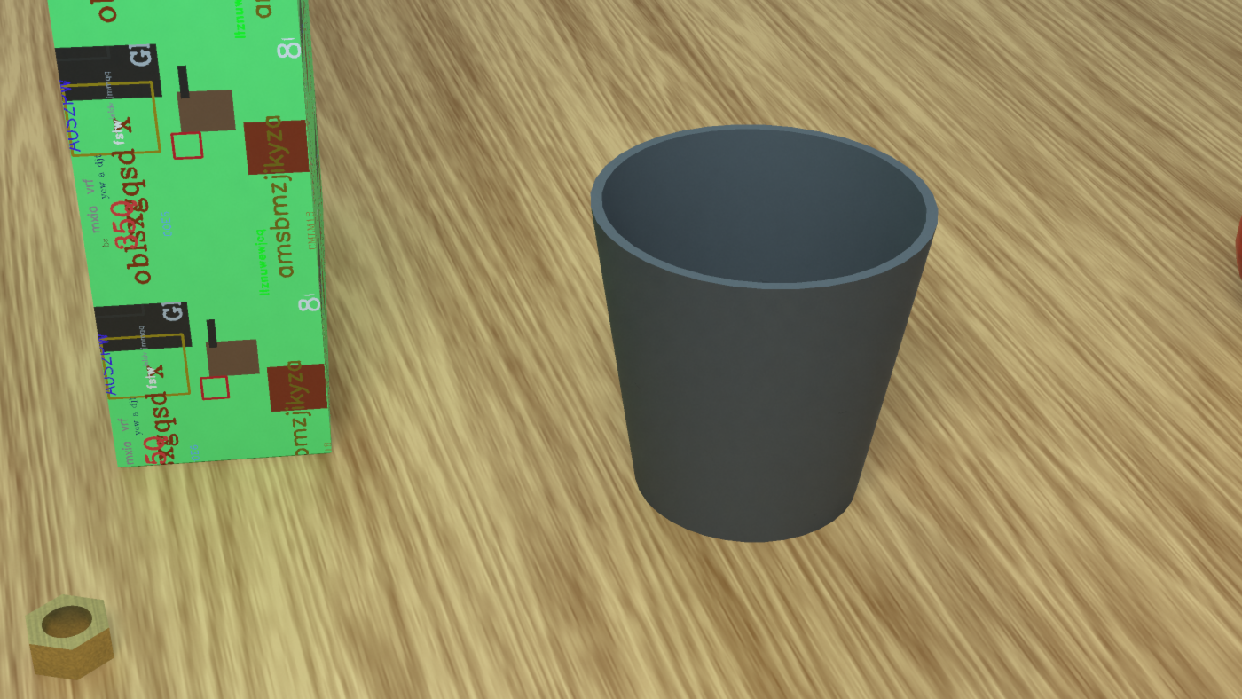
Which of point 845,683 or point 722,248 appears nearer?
point 845,683

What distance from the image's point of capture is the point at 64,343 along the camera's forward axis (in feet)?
1.985

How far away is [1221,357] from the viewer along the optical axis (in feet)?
2.005

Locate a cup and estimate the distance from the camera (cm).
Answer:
[757,358], 48.3 cm

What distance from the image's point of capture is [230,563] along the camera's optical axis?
51.5 cm

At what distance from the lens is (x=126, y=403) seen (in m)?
0.538

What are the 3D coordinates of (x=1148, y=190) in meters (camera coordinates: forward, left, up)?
(0.706, -0.193, 0.058)

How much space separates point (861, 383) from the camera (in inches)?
19.72

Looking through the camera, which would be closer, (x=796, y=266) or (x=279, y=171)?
(x=279, y=171)

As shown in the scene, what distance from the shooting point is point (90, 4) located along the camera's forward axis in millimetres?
475

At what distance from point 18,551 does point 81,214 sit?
0.093 metres

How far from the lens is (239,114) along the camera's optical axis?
49.6 cm

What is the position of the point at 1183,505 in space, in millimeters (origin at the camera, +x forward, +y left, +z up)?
(545, -159, -44)

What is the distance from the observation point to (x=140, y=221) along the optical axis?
50.9cm

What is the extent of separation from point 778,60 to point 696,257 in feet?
0.869

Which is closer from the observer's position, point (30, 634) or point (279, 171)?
point (30, 634)

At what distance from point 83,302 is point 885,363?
0.273 metres

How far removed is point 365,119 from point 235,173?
243 millimetres
